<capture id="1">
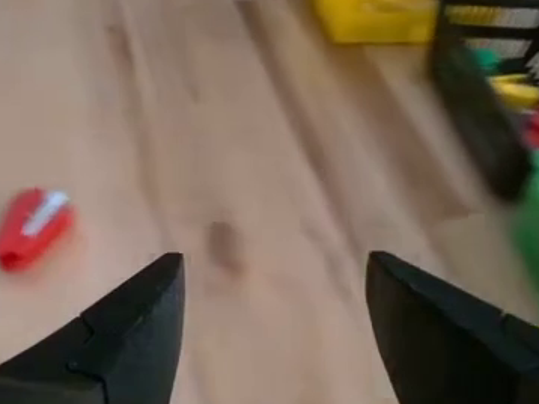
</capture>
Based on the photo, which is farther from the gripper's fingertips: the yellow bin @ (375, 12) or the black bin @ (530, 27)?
The black bin.
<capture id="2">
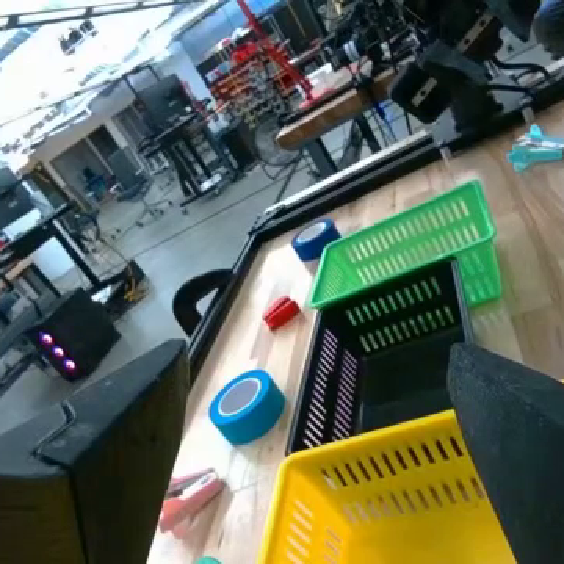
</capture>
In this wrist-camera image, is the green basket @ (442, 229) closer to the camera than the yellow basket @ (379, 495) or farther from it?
Farther.
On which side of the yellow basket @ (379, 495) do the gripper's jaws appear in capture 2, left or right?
Left.
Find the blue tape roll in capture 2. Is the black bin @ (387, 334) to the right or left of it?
Right.
